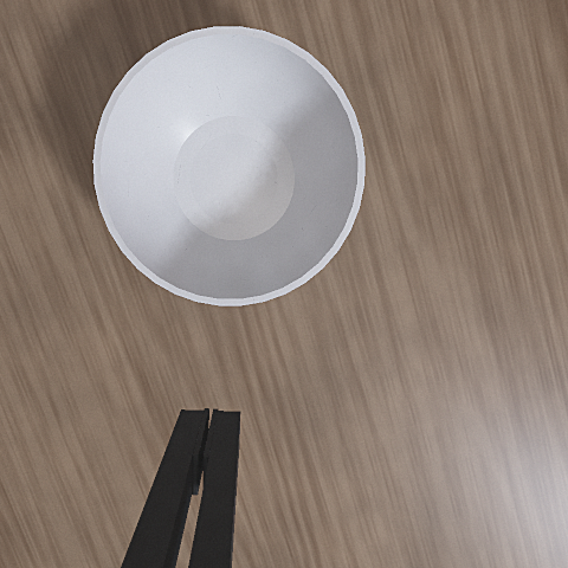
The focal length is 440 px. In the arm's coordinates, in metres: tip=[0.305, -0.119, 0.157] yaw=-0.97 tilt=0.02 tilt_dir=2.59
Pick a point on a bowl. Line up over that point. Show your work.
Bowl: pixel (228, 166)
Spot straight below the gripper: (234, 325)
Error right in the picture: about -0.005 m
Error up in the picture: about 0.081 m
Picture right, in the arm's axes = (cos(yaw), sin(yaw)) = (cos(-0.97), sin(-0.97)) = (0.565, -0.825)
Picture up, in the arm's axes = (-sin(yaw), cos(yaw)) = (0.825, 0.565)
Move = error right * picture right + error up * picture up = -0.005 * (0.565, -0.825) + 0.081 * (0.825, 0.565) = (0.064, 0.050) m
New position = tip + move = (0.305, -0.119) + (0.064, 0.050) = (0.369, -0.069) m
Length of the move = sqrt(0.064^2 + 0.050^2) = 0.081 m
Lined up before the move (within 0.02 m)? 0.081 >= 0.02, so no
